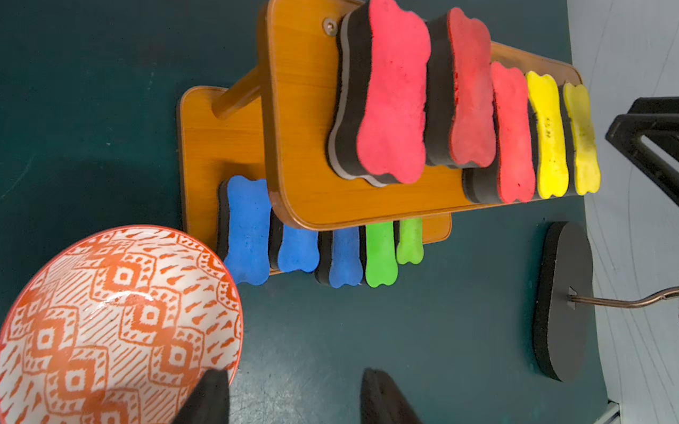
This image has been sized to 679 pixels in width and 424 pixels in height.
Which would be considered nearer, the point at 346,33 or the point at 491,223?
the point at 346,33

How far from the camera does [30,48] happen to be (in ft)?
0.613

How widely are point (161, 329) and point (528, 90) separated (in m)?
0.256

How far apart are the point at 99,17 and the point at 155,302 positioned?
0.178 m

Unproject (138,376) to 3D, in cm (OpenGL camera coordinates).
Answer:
(-12.2, -9.3, -20.8)

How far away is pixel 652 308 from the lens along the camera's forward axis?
0.651 meters

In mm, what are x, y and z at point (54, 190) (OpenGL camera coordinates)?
(-172, 12, -195)

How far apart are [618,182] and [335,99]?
70.5 cm

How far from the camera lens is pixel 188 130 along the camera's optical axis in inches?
9.44

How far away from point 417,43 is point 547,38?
585 millimetres

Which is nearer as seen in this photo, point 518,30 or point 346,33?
point 346,33

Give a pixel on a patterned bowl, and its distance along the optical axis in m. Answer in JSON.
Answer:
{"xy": [116, 349], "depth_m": 0.205}

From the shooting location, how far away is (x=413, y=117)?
15.0cm

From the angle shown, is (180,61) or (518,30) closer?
(180,61)

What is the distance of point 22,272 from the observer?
0.609ft

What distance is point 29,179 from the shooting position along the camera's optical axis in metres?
0.187

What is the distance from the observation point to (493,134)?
0.603 feet

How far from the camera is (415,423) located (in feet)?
0.259
